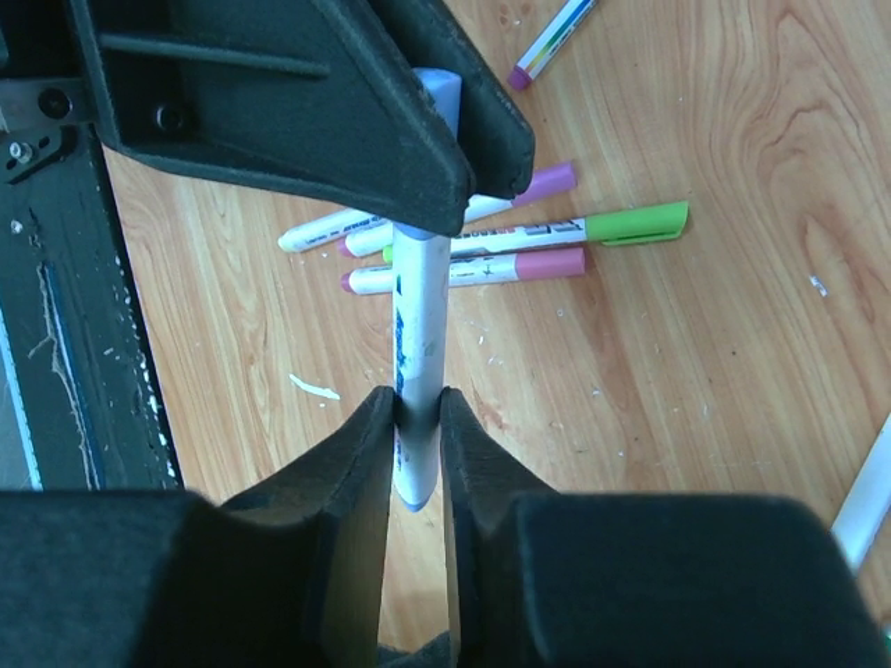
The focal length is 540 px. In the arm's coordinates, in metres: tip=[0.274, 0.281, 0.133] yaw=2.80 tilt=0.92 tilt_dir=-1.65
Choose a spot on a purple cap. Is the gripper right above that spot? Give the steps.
Purple cap: pixel (554, 180)
Spot straight below the gripper: (418, 401)
Error right in the picture ≈ 0.024 m
Error up in the picture ≈ 0.088 m
Picture right, in the arm's axes = (cos(yaw), sin(yaw)) = (cos(2.80), sin(2.80)) = (-0.942, 0.335)
Picture up, in the arm's axes = (-sin(yaw), cos(yaw)) = (-0.335, -0.942)
Move = error right × picture right + error up × picture up = 0.024 × (-0.942, 0.335) + 0.088 × (-0.335, -0.942) = (-0.052, -0.075) m
Goal = tip + move = (0.274, 0.281) + (-0.052, -0.075) = (0.222, 0.206) m
Distance to move = √((-0.052)² + (-0.075)²) = 0.091 m
Lined up (within 0.02 m)? 0.091 ≥ 0.02, so no
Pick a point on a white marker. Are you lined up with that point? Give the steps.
White marker: pixel (868, 504)
Spot straight below the gripper: (418, 401)
Error right in the picture ≈ 0.141 m
Error up in the picture ≈ -0.047 m
Picture right, in the arm's axes = (cos(yaw), sin(yaw)) = (cos(2.80), sin(2.80)) = (-0.942, 0.335)
Picture up, in the arm's axes = (-sin(yaw), cos(yaw)) = (-0.335, -0.942)
Move = error right × picture right + error up × picture up = 0.141 × (-0.942, 0.335) + (-0.047) × (-0.335, -0.942) = (-0.117, 0.092) m
Goal = tip + move = (0.274, 0.281) + (-0.117, 0.092) = (0.157, 0.373) m
Distance to move = √((-0.117)² + 0.092²) = 0.149 m
Lined up (within 0.02 m)? 0.149 ≥ 0.02, so no
